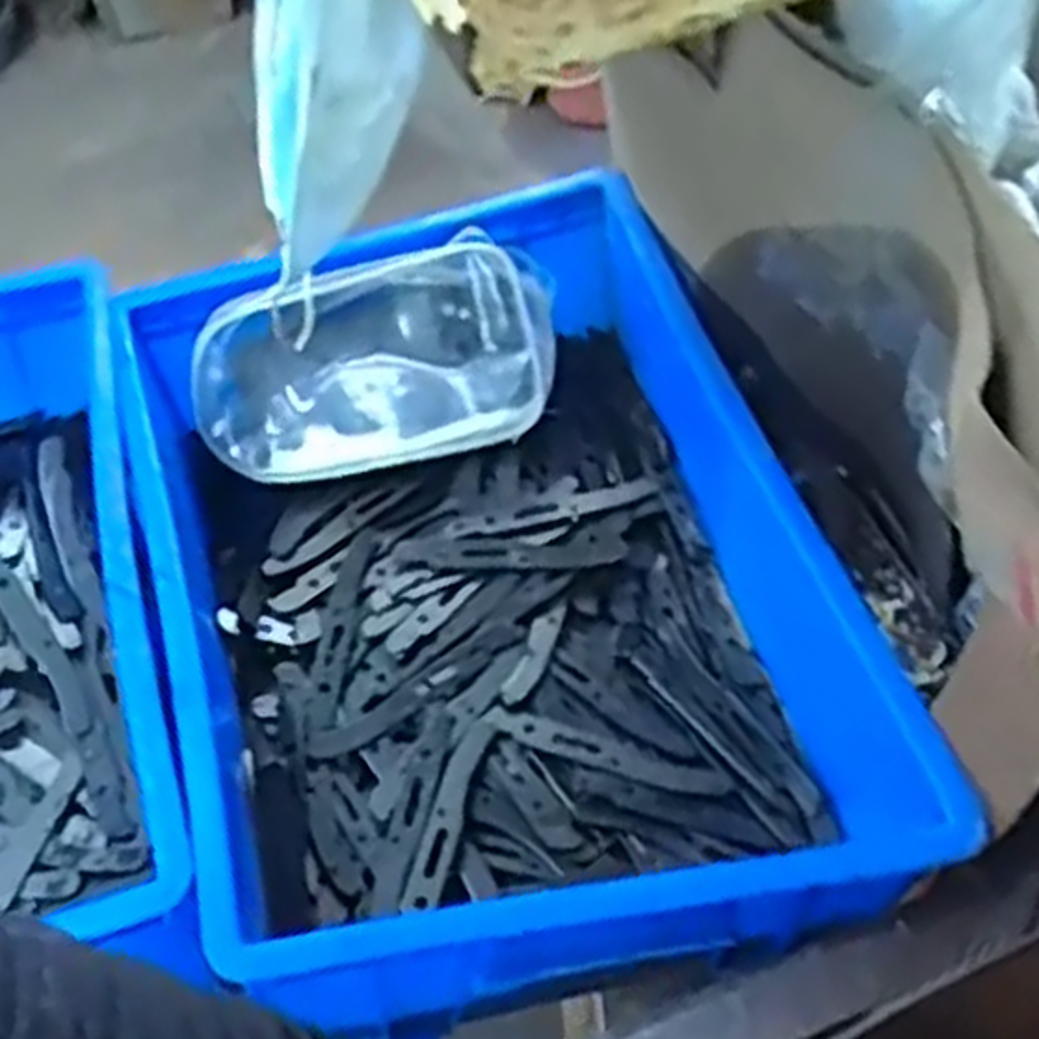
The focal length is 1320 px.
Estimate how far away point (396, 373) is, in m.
0.721
